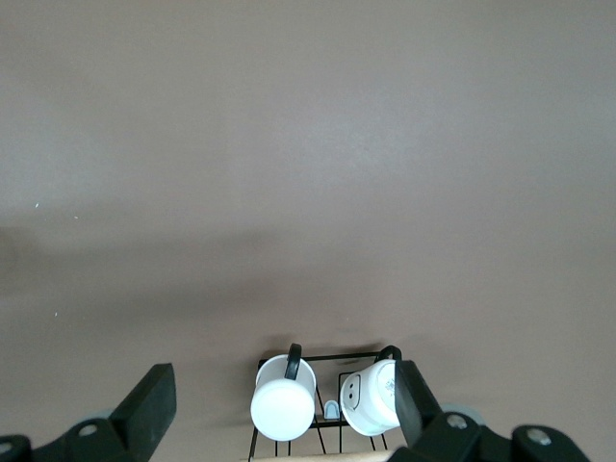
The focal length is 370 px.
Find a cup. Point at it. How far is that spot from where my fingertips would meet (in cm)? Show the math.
Where the fingertips would meet: at (285, 368), depth: about 16.4 cm
Cup: at (283, 398), depth: about 49.1 cm
Forward = object depth - fingertip depth = 49.1 - 16.4 = 32.7 cm
Right of the fingertips: about -2.5 cm
Down from the fingertips: about 16.0 cm
Total distance = sqrt(forward^2 + right^2 + down^2) = sqrt(32.7^2 + (-2.5)^2 + 16.0^2) = 36.5 cm
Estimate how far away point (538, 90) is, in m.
0.583
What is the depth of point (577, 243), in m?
0.621
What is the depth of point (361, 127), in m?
0.585
